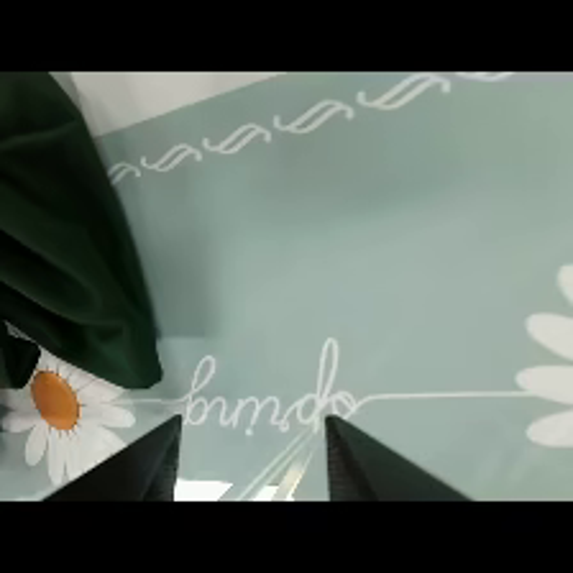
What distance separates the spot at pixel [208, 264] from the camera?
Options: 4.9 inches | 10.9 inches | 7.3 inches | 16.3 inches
10.9 inches
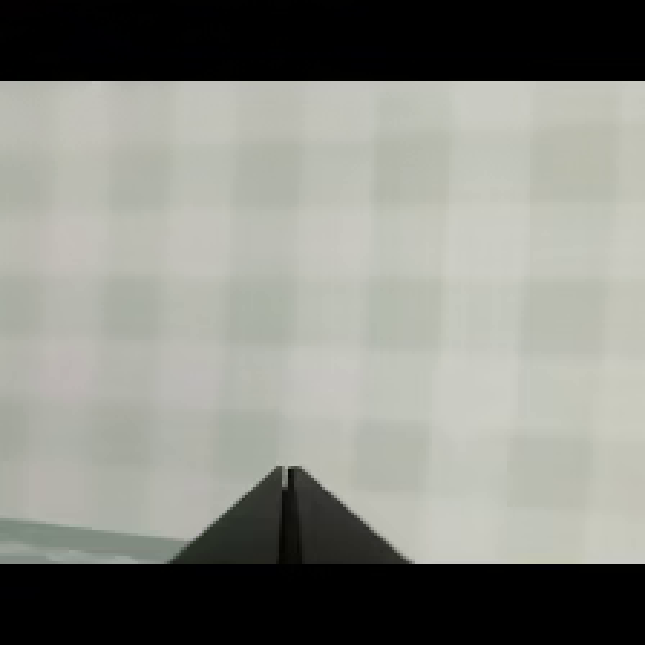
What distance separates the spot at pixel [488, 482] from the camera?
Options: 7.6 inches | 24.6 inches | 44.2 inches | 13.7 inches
13.7 inches
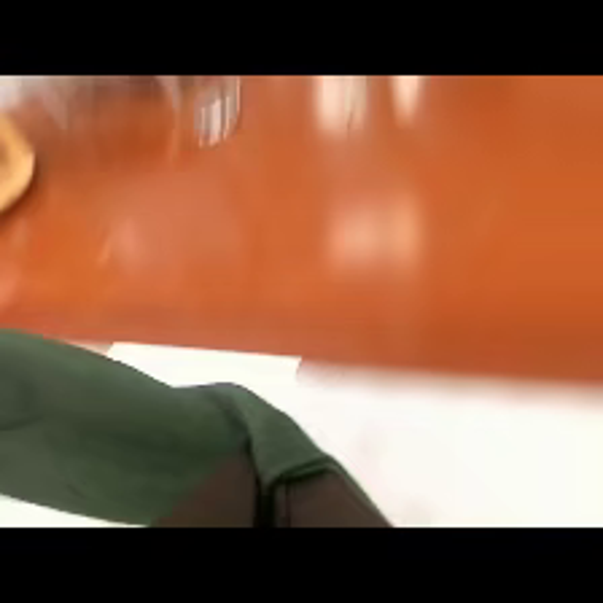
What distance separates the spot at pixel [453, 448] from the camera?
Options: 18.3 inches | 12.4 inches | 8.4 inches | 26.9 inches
26.9 inches
